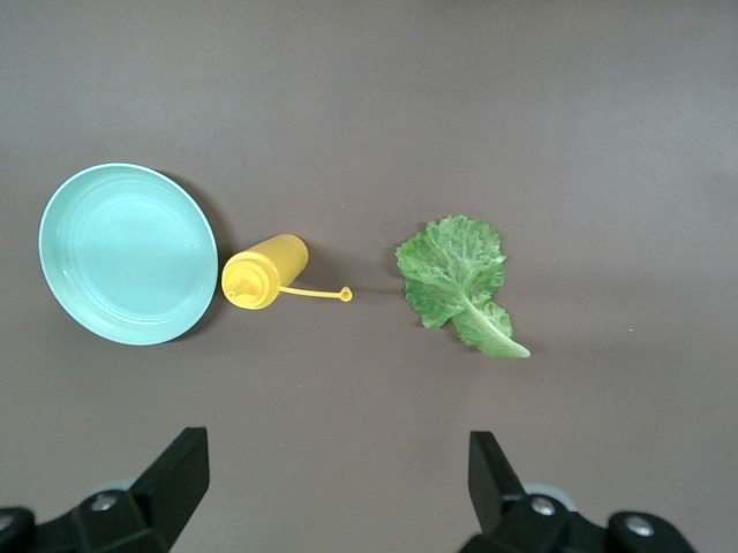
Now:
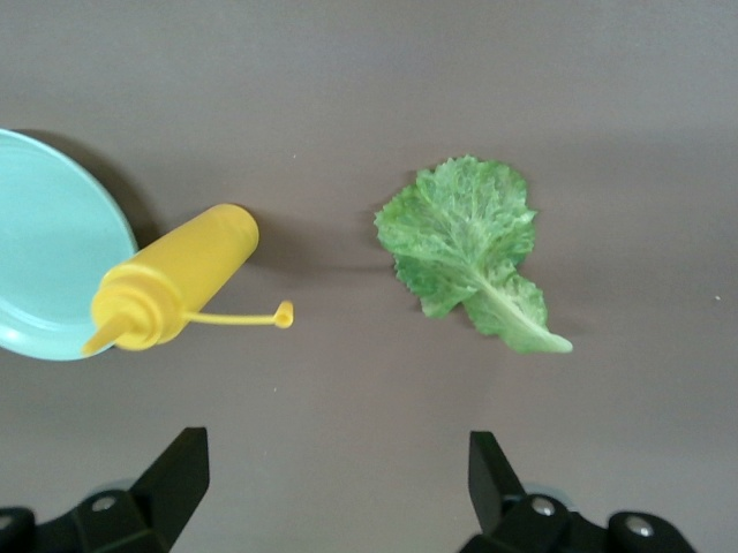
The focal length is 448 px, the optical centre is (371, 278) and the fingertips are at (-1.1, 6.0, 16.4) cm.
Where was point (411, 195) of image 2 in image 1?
[421, 239]
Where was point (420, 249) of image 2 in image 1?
[426, 275]
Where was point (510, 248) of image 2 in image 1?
[487, 282]
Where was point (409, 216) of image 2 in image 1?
[419, 253]
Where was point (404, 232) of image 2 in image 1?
[415, 262]
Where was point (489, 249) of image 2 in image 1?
[473, 280]
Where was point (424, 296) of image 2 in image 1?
[425, 314]
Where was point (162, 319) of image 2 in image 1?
[268, 288]
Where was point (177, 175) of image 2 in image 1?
[255, 212]
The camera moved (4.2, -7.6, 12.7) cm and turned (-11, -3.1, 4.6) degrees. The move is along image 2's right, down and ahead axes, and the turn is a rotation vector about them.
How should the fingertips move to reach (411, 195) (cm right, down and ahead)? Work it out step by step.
In image 1: (421, 239)
Lens distortion: small
Without the rotation = (421, 239) rotated by (11, 3.1, -4.6) degrees = (441, 144)
Disparity in y = 144 - 195 = -51 px
Pixels from centre = 144 - 278 = -134 px
Depth = (focal length · move down - pixels from centre · move ahead) / disparity = (448 · (-7.6) - (-134) · 12.7) / (-51) = (-3404.8 - (-1701.8)) / (-51) = -1703 / (-51) = 33.4 cm
Right of the camera = (x - centre x) · depth / focal length = (411 - 371) · 33.4 / 448 = 3.0 cm
Down from the camera = (y - centre y) · depth / focal length = (195 - 278) · 33.4 / 448 = -6.2 cm
From the fingertips = (right, down, depth) - fingertips = (3.0, -6.2, 33.4) - (-1.1, 6.0, 16.4) = (4.1, -12.2, 17.0) cm
Between the fingers? no
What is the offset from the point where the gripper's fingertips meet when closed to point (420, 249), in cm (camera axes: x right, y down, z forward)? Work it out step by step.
In image 1: (426, 275)
Lens distortion: small
Without the rotation = (426, 275) rotated by (11, 3.1, -4.6) degrees = (448, 182)
Disparity in y = 182 - 249 = -67 px
Pixels from centre = 182 - 278 = -96 px
Depth = (focal length · move down - pixels from centre · move ahead) / disparity = (448 · (-7.6) - (-96) · 12.7) / (-67) = (-3404.8 - (-1219.2)) / (-67) = -2185.6 / (-67) = 32.6 cm
Right of the camera = (x - centre x) · depth / focal length = (420 - 371) · 32.6 / 448 = 3.6 cm
Down from the camera = (y - centre y) · depth / focal length = (249 - 278) · 32.6 / 448 = -2.1 cm
From the fingertips = (right, down, depth) - fingertips = (3.6, -2.1, 32.6) - (-1.1, 6.0, 16.4) = (4.7, -8.1, 16.2) cm
Between the fingers? no
